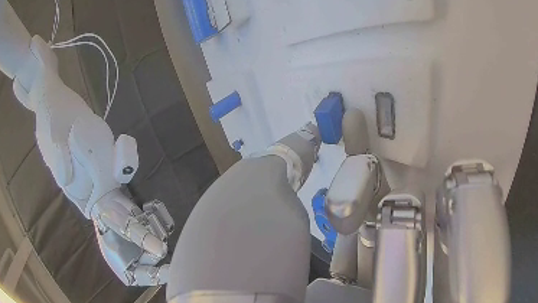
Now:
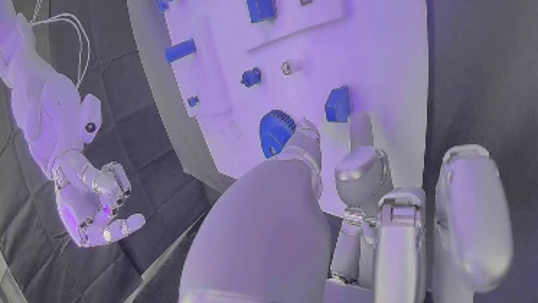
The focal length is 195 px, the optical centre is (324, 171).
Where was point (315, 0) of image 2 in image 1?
[396, 139]
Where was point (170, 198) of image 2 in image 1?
[202, 188]
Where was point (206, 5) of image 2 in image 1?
[253, 63]
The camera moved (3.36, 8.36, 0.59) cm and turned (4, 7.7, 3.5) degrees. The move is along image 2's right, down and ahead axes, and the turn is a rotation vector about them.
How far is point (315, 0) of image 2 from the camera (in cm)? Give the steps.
Same point in image 1: (396, 139)
Lens distortion: too large to triangulate
Estimated depth ≈ 11.3 cm
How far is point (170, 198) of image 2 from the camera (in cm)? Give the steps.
Same point in image 1: (202, 188)
Lens distortion: too large to triangulate
Estimated depth ≈ 104.6 cm
